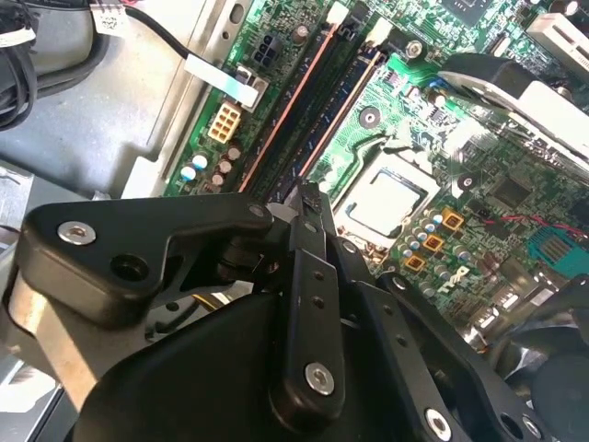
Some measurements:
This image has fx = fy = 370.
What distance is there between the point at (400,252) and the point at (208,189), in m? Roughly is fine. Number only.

0.13

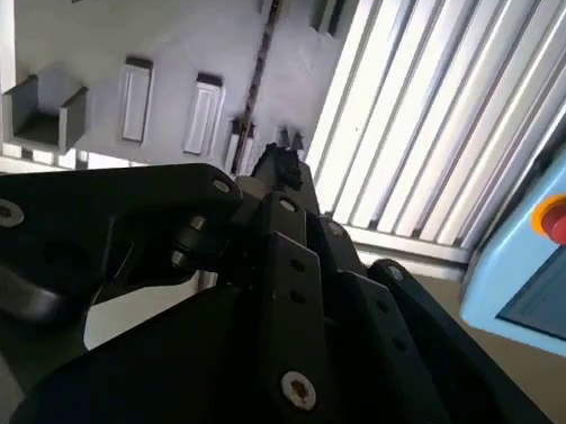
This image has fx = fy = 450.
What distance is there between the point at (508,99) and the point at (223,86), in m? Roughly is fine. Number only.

0.21

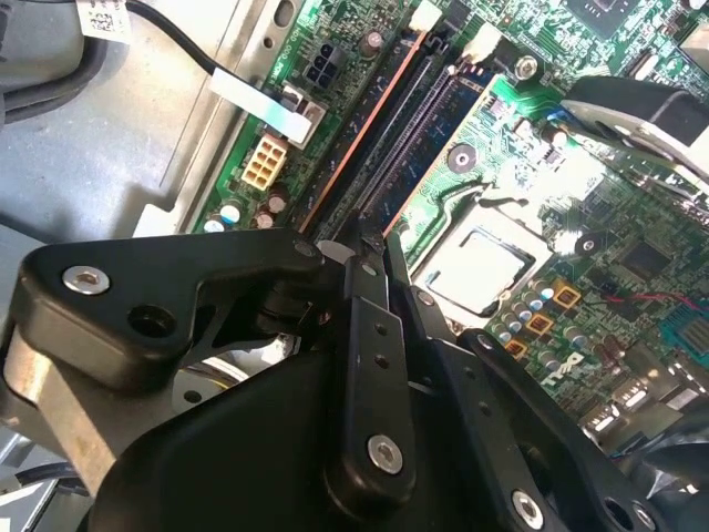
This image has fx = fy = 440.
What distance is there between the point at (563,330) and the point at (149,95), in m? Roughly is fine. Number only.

0.22

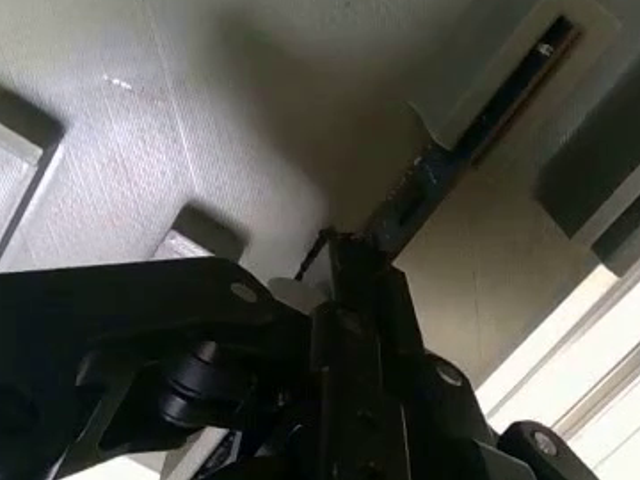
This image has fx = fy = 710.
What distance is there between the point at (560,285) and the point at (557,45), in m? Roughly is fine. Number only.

0.06

